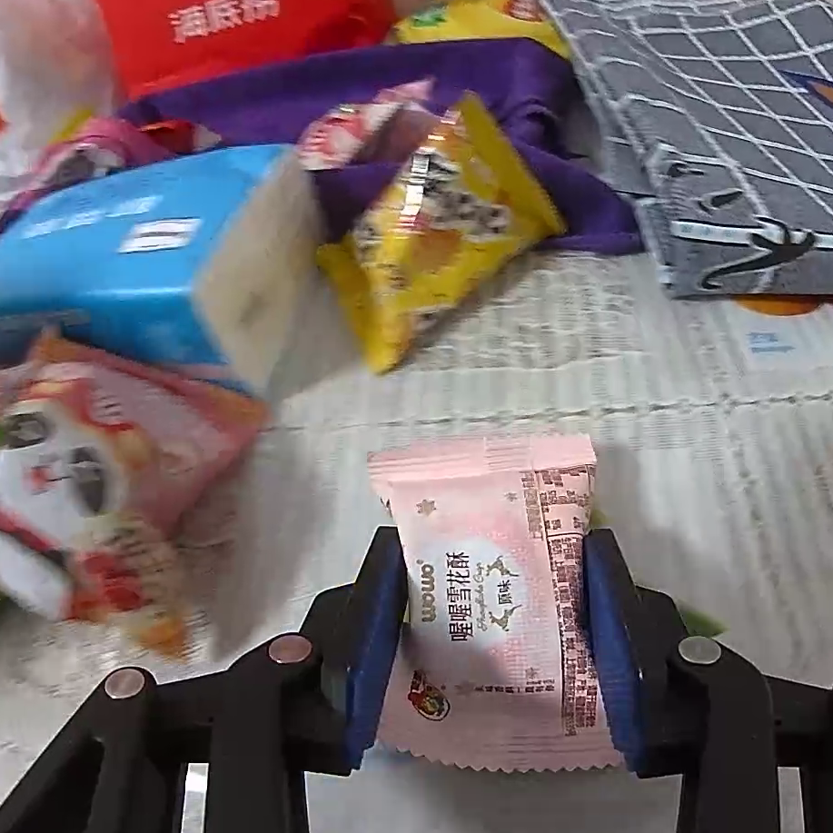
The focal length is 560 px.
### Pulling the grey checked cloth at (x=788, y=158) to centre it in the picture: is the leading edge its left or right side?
left

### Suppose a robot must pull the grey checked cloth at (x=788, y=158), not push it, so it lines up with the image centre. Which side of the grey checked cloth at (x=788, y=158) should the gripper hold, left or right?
left

